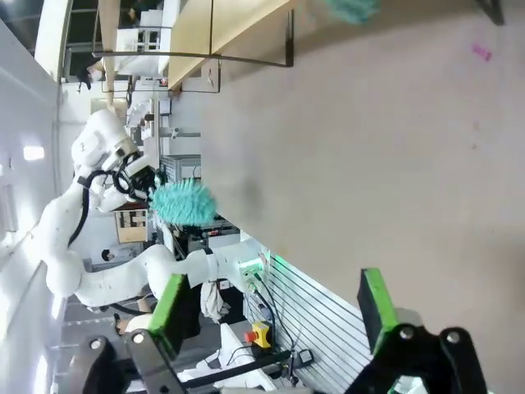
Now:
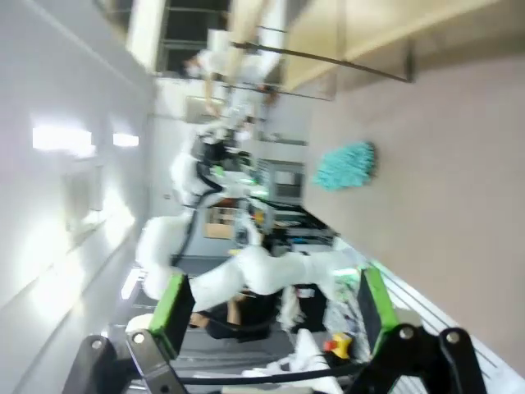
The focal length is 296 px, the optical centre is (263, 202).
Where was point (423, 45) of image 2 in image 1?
[302, 27]
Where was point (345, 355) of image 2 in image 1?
[266, 344]
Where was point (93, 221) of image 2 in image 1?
[9, 243]
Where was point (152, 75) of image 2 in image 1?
[57, 81]
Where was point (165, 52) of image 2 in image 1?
[69, 56]
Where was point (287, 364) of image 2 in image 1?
[216, 361]
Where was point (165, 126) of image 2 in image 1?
[71, 133]
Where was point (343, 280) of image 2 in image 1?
[250, 270]
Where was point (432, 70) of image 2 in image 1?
[310, 51]
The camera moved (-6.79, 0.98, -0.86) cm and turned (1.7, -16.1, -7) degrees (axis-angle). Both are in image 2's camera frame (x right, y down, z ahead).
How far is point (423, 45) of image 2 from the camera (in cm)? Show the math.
Same point in image 1: (302, 27)
Lens distortion: too large to triangulate
Estimated depth ≈ 46.3 cm
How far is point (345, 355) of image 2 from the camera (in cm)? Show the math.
Same point in image 1: (266, 344)
Lens distortion: too large to triangulate
Estimated depth ≈ 94.6 cm
